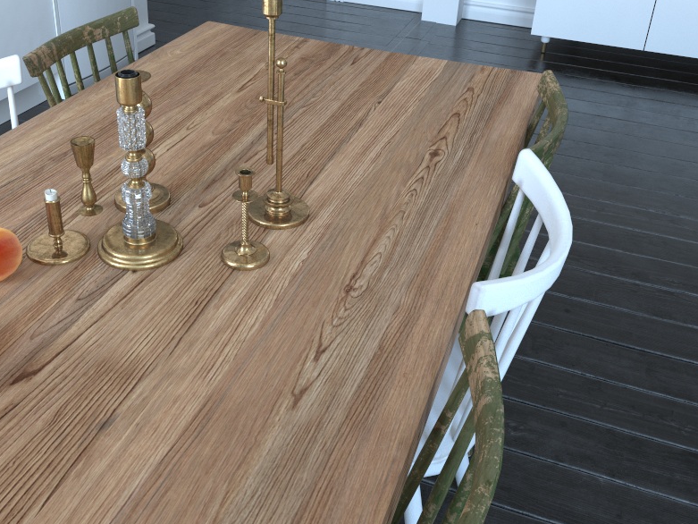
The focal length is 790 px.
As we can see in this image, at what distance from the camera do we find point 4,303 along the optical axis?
115 centimetres

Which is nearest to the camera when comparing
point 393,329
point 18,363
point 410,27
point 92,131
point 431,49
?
point 18,363

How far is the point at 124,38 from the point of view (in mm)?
2059

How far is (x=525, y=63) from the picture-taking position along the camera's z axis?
432 centimetres

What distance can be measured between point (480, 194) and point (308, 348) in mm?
562

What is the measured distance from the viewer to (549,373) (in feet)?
7.22

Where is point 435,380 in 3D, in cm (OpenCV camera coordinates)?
(12, 16, 109)

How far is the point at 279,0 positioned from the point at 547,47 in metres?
3.71

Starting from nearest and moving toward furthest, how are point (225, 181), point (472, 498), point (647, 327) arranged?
point (472, 498) < point (225, 181) < point (647, 327)

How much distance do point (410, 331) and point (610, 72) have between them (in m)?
3.57

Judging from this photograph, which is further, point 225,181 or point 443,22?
point 443,22

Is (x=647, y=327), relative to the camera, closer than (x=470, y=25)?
Yes

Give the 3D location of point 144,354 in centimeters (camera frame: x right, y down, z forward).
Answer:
(-28, 13, 108)

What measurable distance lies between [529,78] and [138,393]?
4.73 ft

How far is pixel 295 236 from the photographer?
4.45 ft

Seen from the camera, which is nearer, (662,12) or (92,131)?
(92,131)

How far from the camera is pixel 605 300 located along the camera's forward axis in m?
2.50

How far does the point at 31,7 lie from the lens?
317cm

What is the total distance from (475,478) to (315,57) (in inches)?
60.2

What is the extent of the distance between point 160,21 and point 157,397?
4.04 m

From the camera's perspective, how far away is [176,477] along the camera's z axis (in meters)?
0.91

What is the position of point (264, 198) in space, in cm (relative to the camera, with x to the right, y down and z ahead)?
(-15, -11, 139)

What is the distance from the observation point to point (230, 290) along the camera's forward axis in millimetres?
1215
